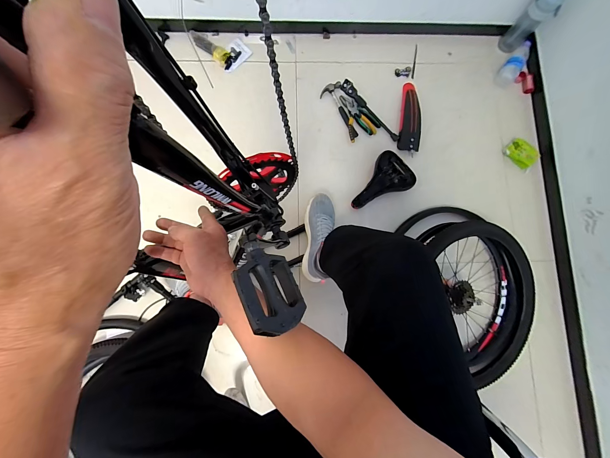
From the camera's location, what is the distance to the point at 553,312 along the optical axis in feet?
2.918

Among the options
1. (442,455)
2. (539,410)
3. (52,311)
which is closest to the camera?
(52,311)

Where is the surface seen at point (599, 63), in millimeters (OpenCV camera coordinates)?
(771, -433, 682)

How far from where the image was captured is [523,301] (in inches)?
33.93

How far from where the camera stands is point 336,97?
3.193 feet

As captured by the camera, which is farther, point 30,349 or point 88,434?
point 88,434

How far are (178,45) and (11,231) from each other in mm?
1164

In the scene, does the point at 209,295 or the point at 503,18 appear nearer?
the point at 209,295

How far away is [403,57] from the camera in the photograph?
1.009 m

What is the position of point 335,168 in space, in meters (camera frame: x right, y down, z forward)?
(0.112, -0.221, 0.945)

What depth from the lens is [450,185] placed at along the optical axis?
1060 mm

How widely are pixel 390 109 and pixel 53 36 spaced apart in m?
1.125

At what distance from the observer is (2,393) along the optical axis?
0.098 meters

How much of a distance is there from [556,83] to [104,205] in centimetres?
126.0

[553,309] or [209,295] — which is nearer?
[209,295]

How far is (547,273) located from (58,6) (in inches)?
50.89

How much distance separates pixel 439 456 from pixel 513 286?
90.3cm

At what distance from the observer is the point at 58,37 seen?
0.074 meters

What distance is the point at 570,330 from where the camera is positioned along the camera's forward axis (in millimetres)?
862

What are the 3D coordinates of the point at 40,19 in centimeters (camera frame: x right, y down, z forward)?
(-7.3, -5.7, 7.2)

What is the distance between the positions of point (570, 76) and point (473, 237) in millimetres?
558

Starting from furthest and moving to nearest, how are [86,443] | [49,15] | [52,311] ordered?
[86,443] > [52,311] > [49,15]

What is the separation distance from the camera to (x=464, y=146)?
38.78 inches
